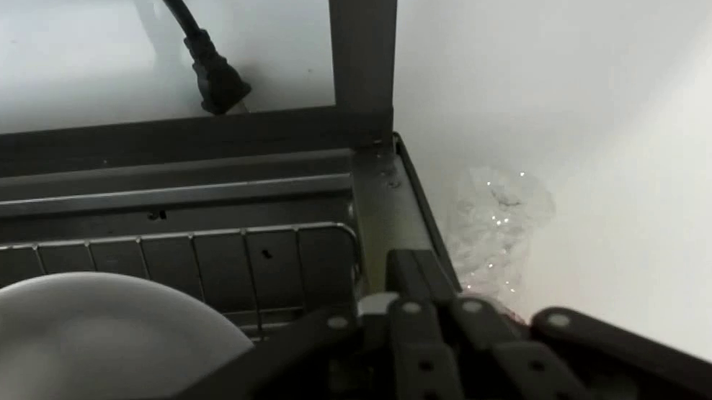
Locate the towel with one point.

No towel in view

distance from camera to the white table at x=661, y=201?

About 343 mm

